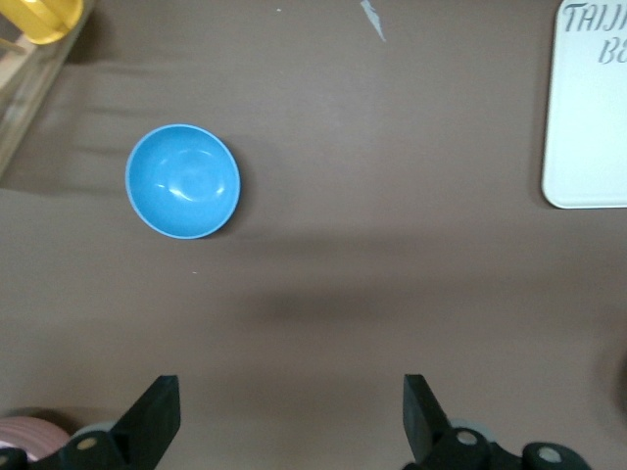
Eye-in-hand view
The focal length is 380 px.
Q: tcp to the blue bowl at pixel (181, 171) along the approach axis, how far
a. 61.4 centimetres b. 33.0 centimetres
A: b.
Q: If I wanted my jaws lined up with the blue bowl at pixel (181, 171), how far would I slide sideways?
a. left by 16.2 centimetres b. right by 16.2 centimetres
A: a.
